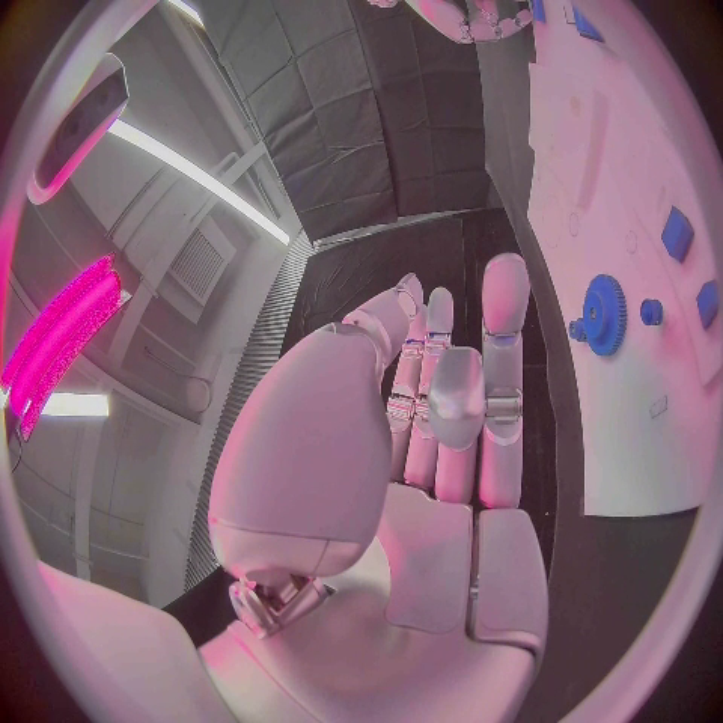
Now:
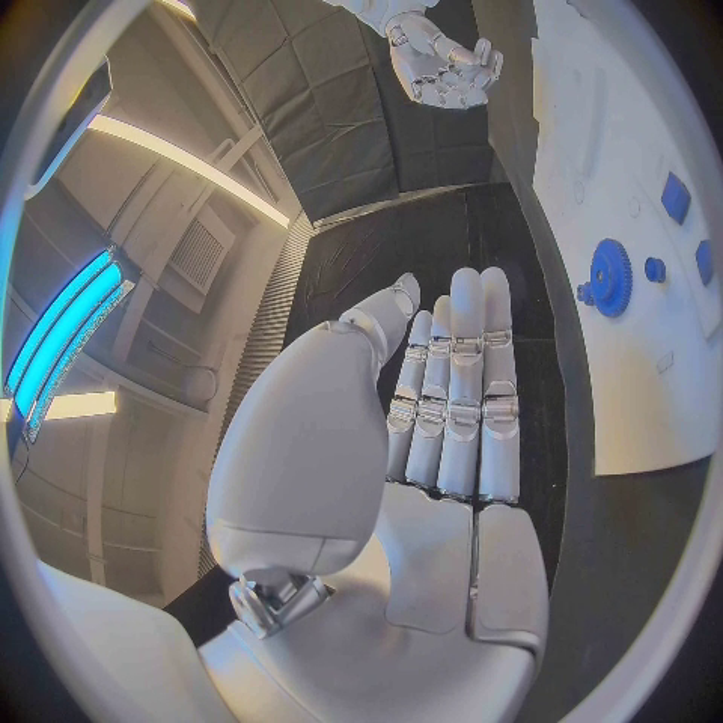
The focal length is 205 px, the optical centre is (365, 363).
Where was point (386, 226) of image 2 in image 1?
[383, 249]
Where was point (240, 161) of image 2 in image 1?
[243, 176]
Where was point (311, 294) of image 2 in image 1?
[307, 313]
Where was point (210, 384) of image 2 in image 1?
[203, 396]
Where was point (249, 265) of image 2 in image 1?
[248, 280]
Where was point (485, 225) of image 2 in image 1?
[481, 251]
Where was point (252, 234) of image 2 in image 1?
[252, 249]
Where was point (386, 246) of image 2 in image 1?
[383, 269]
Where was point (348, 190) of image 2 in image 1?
[348, 212]
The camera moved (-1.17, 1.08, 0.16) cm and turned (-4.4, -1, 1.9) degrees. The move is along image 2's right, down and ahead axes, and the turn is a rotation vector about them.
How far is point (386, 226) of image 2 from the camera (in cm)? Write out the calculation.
Same point in image 1: (383, 249)
Lens distortion: too large to triangulate
Depth ≈ 103.0 cm
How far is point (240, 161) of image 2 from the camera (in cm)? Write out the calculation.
Same point in image 1: (243, 176)
Lens distortion: too large to triangulate
Depth ≈ 158.9 cm
